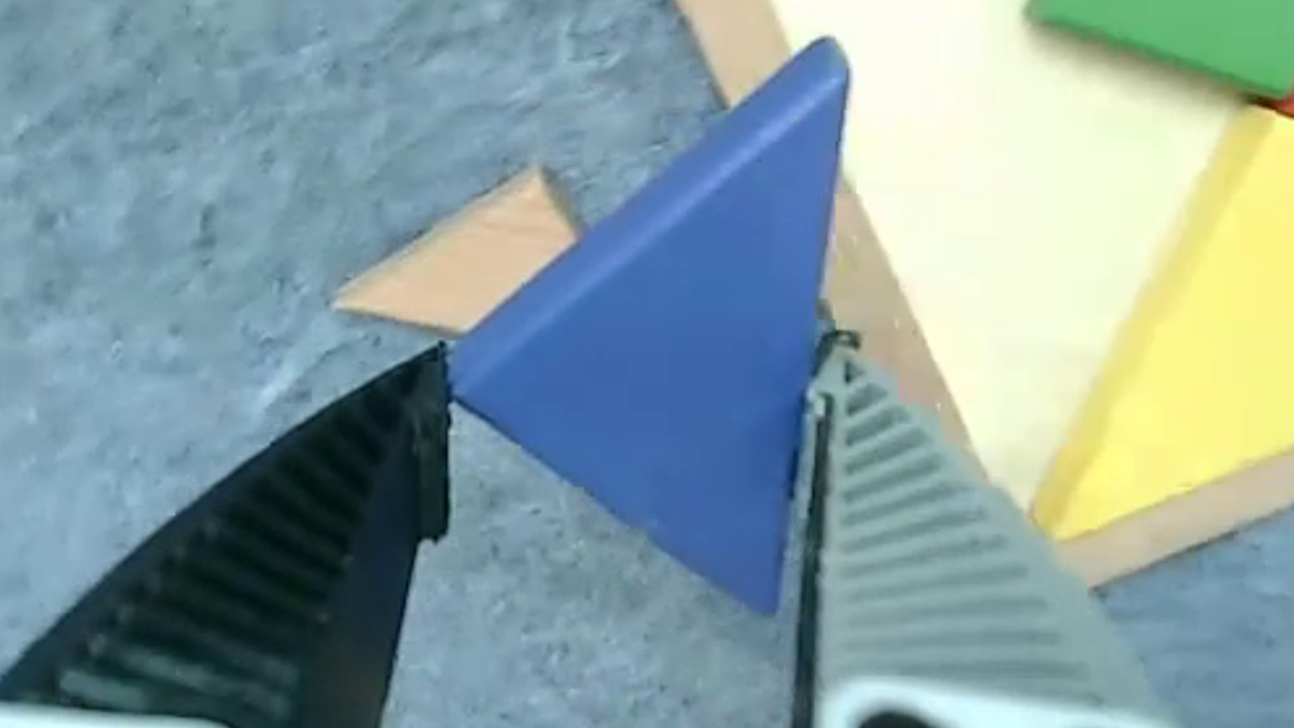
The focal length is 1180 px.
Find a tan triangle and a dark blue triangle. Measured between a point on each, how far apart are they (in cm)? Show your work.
Tan triangle: at (478, 257), depth: about 16.2 cm
Dark blue triangle: at (645, 365), depth: about 11.3 cm
Offset in the image plane: about 1.9 cm
Depth offset = 16.2 - 11.3 = 4.9 cm
Distance = sqrt(offset in the image plane^2 + depth offset^2) = sqrt(1.9^2 + 4.9^2) = 5.3 cm
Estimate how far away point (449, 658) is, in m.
0.197
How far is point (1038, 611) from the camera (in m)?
0.085
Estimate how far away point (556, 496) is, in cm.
18.5
